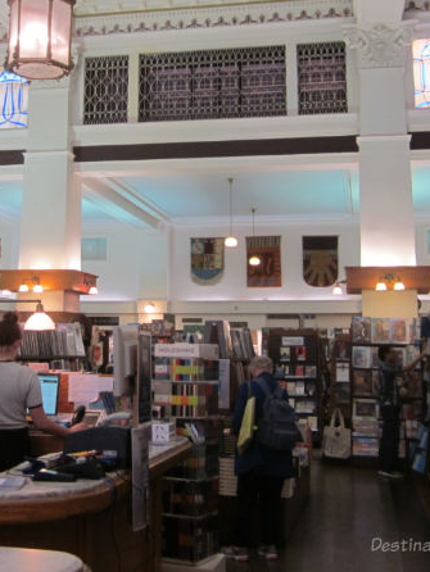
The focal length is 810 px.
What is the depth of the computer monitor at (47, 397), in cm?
701.2
